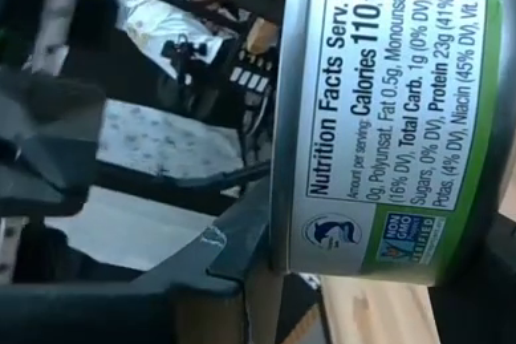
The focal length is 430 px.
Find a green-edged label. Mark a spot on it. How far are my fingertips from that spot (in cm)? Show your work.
Where the fingertips would meet: at (357, 193), depth ≈ 10.9 cm
Green-edged label: at (391, 84), depth ≈ 6.0 cm
Forward = object depth − fingertip depth = 6.0 − 10.9 = -4.9 cm
Right of the fingertips ≈ 0.0 cm
Down from the fingertips ≈ -2.3 cm
Total distance = √(forward² + right² + down²) = √((-4.9)² + 0.0² + (-2.3)²) = 5.4 cm
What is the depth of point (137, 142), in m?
3.440
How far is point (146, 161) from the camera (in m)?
3.327
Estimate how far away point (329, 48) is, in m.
0.059
